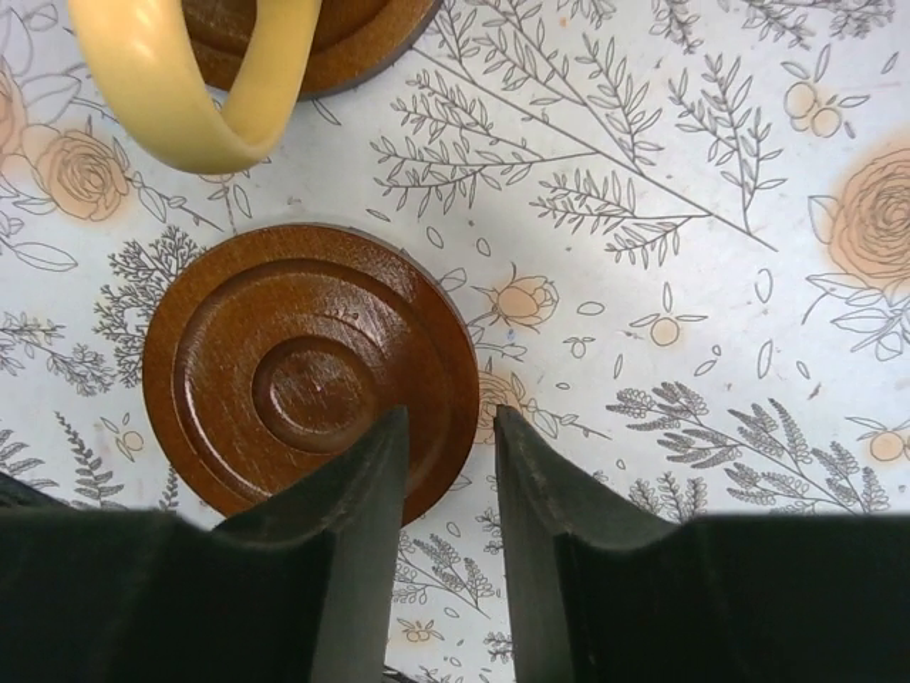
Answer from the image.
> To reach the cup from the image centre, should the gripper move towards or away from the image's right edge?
Away from
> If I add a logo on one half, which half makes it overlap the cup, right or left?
Left
